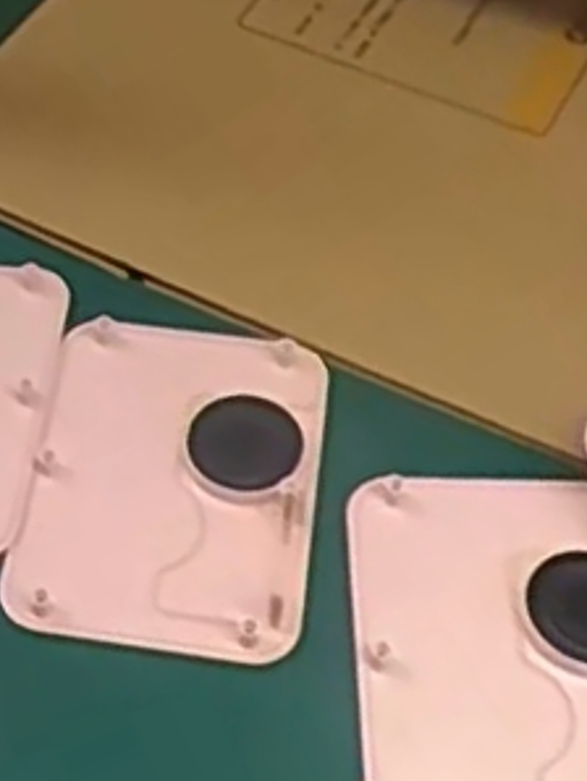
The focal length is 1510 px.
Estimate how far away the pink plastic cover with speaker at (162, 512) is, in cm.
51.2
